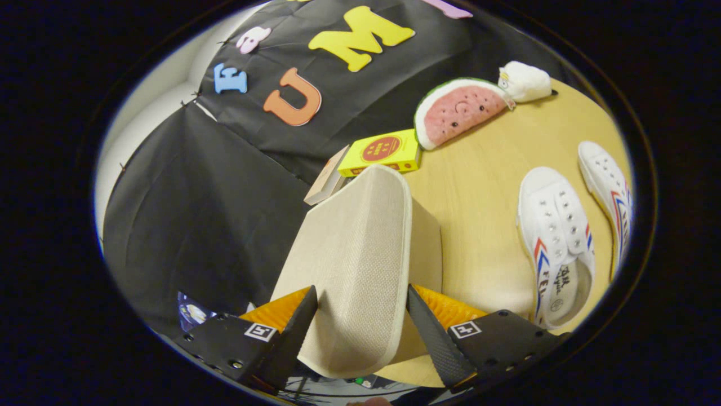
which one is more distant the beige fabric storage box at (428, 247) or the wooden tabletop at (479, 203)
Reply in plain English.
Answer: The wooden tabletop lies farther out.
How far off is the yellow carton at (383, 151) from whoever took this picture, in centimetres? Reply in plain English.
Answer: 51.5 cm.
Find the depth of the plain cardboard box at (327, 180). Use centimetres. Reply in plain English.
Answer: I'd say 58.8 cm.
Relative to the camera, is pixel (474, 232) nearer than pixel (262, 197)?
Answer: yep
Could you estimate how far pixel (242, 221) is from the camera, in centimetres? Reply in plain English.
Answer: That's 88.1 cm.
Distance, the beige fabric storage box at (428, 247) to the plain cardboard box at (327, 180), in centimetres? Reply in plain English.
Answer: About 44.5 cm.
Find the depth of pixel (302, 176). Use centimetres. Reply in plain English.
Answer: 109.2 cm.
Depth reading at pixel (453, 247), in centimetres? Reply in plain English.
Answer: 26.2 cm from the camera.
